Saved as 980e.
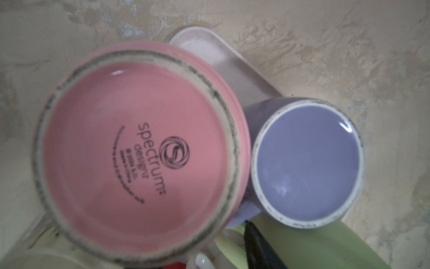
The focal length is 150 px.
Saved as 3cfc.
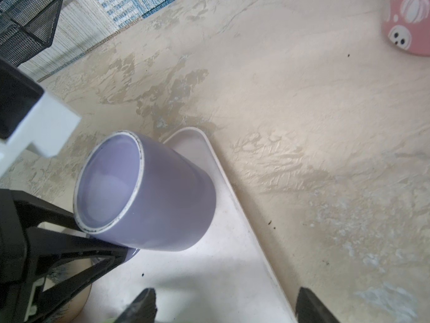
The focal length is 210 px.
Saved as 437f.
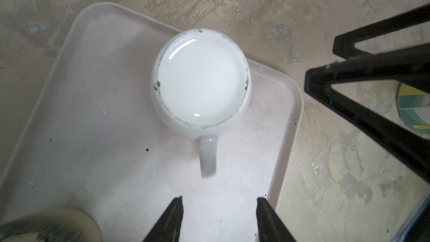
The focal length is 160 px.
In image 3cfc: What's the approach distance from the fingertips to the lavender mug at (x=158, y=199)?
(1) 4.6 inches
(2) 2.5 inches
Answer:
(2) 2.5 inches
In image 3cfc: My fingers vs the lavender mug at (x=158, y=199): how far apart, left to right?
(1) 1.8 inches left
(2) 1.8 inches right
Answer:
(1) 1.8 inches left
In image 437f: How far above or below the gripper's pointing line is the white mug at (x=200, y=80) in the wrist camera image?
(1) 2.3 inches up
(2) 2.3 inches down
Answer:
(1) 2.3 inches up
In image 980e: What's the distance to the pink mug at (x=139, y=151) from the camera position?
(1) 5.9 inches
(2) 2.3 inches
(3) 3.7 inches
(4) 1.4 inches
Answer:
(2) 2.3 inches
